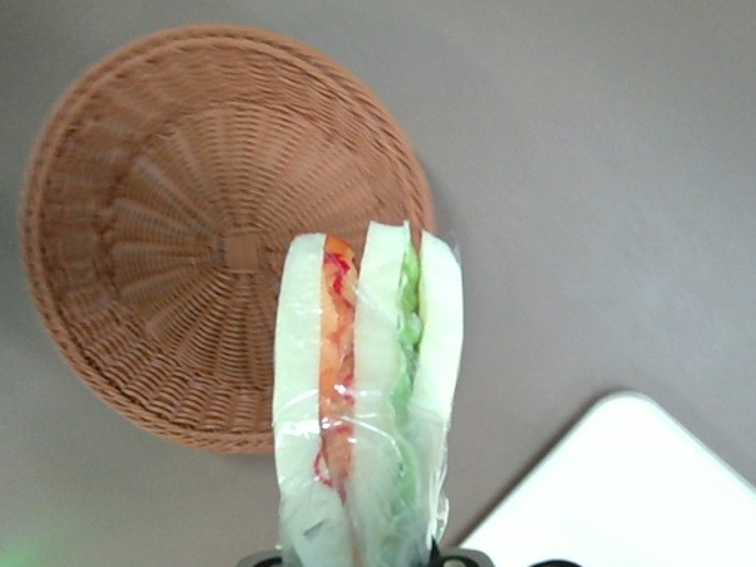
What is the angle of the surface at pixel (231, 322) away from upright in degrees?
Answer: 84
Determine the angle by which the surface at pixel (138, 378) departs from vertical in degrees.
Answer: 30
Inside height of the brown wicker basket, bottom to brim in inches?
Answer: 1.7
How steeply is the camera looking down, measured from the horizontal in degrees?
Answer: 79
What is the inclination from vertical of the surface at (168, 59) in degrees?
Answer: 32
